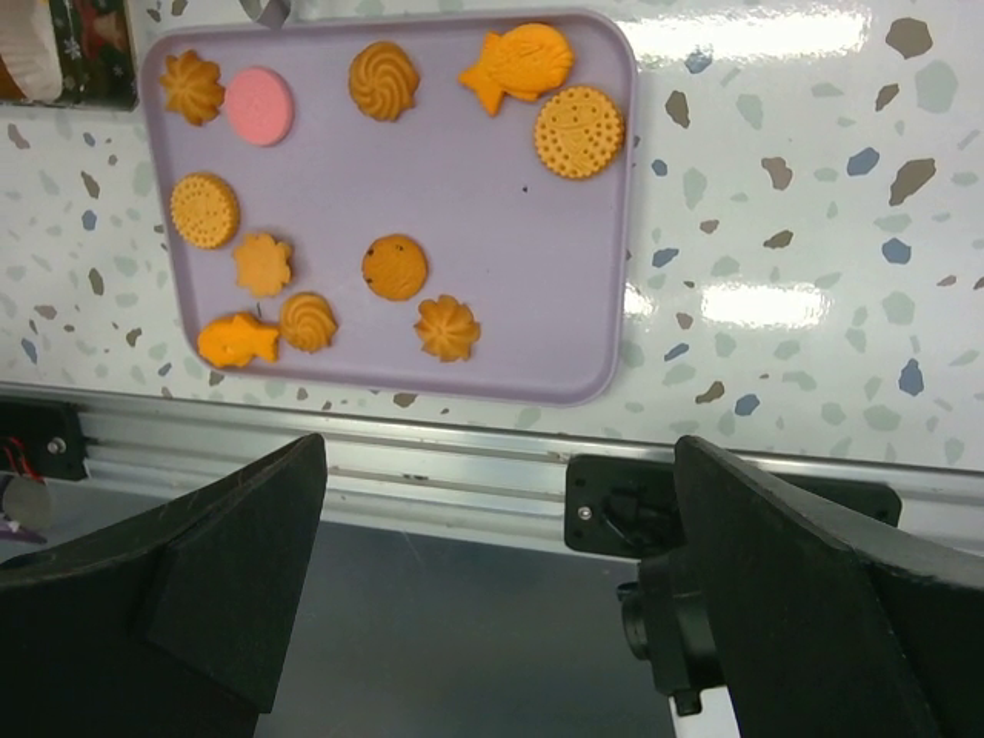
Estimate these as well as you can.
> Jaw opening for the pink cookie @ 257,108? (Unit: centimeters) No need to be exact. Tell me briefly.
5 centimetres, roughly.
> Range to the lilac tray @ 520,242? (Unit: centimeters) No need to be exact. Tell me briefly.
Maybe 36 centimetres.
